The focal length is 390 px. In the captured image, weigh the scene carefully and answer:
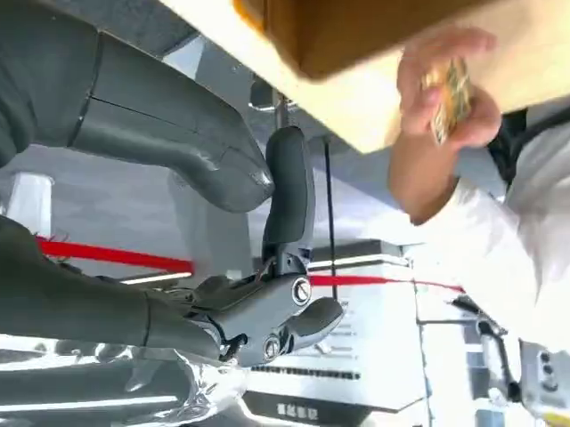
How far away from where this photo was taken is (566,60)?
398 millimetres

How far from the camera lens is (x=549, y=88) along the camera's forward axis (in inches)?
17.40

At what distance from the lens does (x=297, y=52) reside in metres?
0.186

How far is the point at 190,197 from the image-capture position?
1.263 meters

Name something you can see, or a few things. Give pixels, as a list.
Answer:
- card [449, 95]

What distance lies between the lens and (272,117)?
1988mm

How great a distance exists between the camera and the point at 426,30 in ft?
0.462

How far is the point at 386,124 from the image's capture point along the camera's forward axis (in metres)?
0.520

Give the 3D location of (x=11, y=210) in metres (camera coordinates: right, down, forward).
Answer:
(-1.786, -0.021, 2.398)

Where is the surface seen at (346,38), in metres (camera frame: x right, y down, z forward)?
(0.025, -0.074, 0.164)

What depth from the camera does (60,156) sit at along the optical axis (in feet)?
7.476
